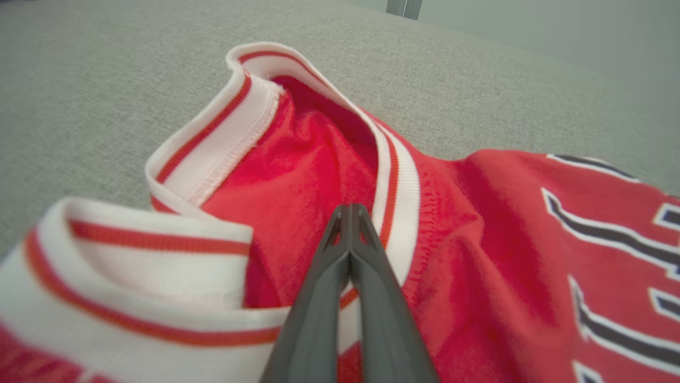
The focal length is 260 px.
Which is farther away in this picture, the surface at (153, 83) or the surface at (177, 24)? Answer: the surface at (177, 24)
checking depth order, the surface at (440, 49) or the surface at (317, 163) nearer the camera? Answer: the surface at (317, 163)
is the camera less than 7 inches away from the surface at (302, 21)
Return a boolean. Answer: false
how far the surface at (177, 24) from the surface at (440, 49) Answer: approx. 9 inches
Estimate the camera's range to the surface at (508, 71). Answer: approx. 8 inches
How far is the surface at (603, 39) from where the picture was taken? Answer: approx. 17 inches
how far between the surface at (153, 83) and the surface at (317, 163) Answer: approx. 5 inches
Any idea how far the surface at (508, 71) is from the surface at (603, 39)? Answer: approx. 17 inches
